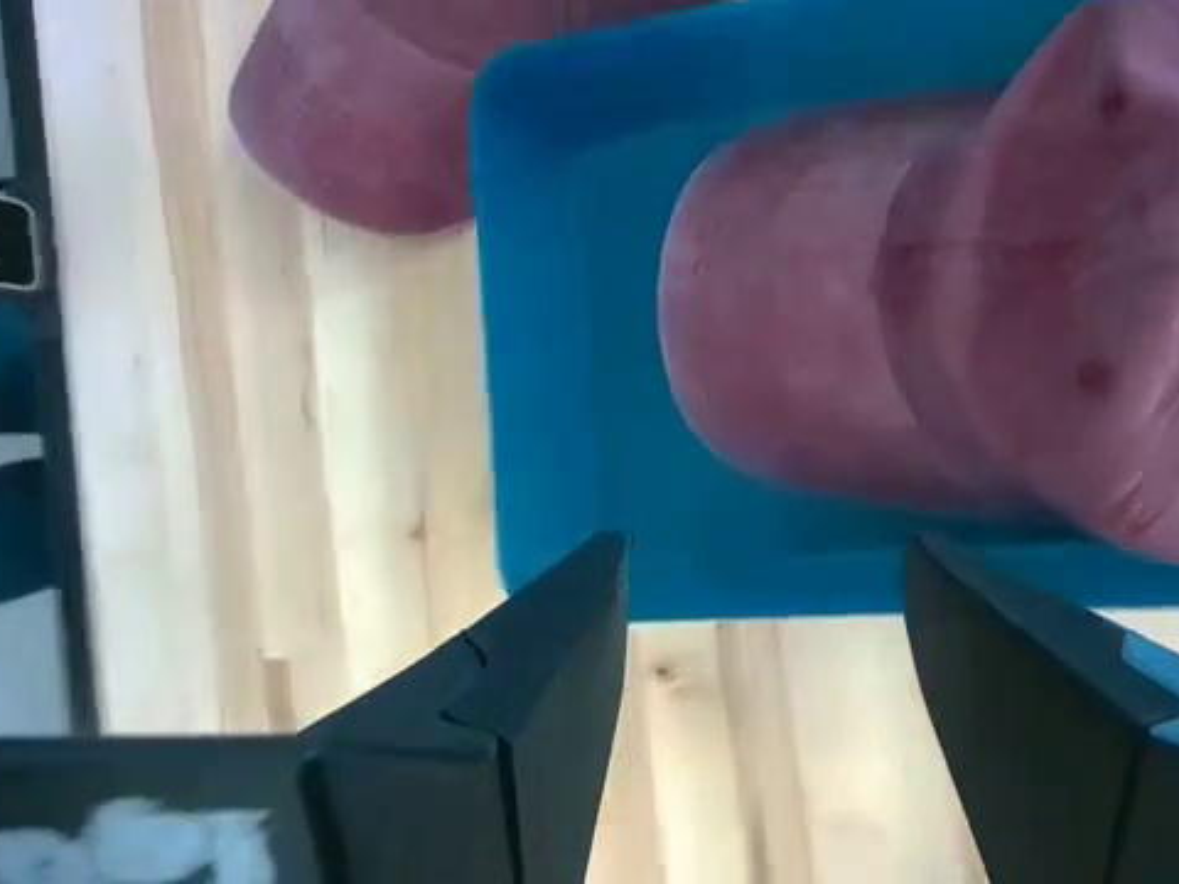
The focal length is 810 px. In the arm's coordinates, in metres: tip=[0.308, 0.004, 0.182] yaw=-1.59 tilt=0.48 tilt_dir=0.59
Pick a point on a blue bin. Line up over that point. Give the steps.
Blue bin: at (561, 492)
Going straight down, the gripper lands at: (883, 508)
Gap right in the picture ≈ -0.114 m
Gap up in the picture ≈ 0.005 m
Picture right, in the arm's axes = (cos(yaw), sin(yaw)) = (cos(-1.59), sin(-1.59)) = (-0.019, -1.000)
Picture up, in the arm's axes = (-sin(yaw), cos(yaw)) = (1.000, -0.019)
Move = gap right × picture right + gap up × picture up = -0.114 × (-0.019, -1.000) + 0.005 × (1.000, -0.019) = (0.007, 0.114) m
Goal = tip + move = (0.308, 0.004) + (0.007, 0.114) = (0.315, 0.118) m
Distance to move = √(0.007² + 0.114²) = 0.114 m
Lined up before moving (within 0.02 m)? 0.114 ≥ 0.02, so no
